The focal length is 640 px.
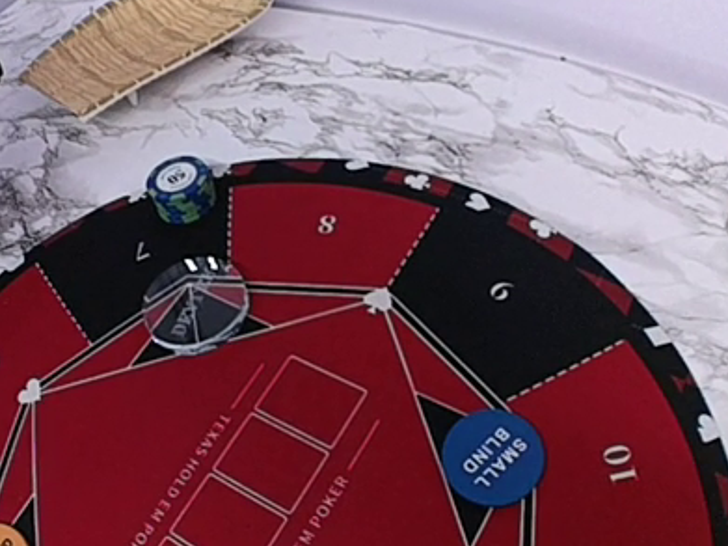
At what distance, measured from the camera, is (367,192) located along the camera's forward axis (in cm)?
40.0

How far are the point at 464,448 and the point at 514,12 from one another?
374 millimetres

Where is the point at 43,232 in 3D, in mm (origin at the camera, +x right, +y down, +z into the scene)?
(-221, -31, 408)

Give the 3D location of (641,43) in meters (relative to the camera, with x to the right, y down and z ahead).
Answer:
(0.222, -0.186, 0.463)

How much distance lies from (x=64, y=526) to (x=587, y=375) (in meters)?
0.27

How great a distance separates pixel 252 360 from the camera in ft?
1.08

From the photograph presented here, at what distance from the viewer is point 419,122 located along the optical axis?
0.45m

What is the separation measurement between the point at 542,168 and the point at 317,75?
19.3 cm

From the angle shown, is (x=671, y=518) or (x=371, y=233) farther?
(x=371, y=233)

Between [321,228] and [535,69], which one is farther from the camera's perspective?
[535,69]

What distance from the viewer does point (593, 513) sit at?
0.27m

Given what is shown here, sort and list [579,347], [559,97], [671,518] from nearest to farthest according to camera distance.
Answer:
[671,518] → [579,347] → [559,97]

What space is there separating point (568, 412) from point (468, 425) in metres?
0.05

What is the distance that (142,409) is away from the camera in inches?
12.45

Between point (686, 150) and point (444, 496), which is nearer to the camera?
point (444, 496)

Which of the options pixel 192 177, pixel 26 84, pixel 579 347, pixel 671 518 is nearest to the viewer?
pixel 671 518

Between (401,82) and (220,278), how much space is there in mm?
219

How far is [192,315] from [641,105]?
13.99 inches

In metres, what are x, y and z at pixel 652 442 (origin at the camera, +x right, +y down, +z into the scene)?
(0.142, 0.080, 0.285)

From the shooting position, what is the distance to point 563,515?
0.878 feet

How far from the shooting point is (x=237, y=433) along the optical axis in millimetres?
304

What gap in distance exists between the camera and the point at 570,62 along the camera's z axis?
48.4cm

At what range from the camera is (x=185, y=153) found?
44.3 centimetres
